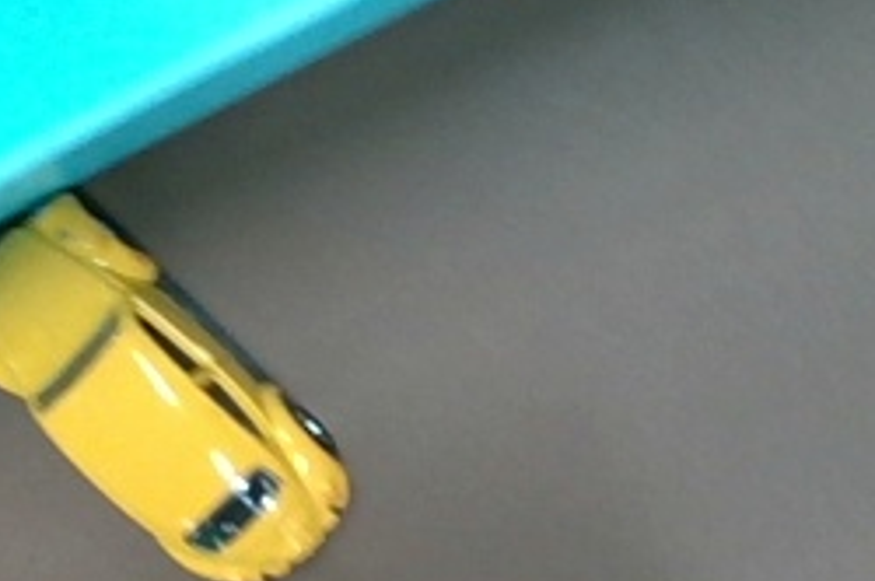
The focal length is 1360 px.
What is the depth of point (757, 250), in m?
0.318
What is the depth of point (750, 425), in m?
0.327
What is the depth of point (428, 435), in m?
0.338
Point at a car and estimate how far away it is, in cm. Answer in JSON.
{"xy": [159, 390], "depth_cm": 31.4}
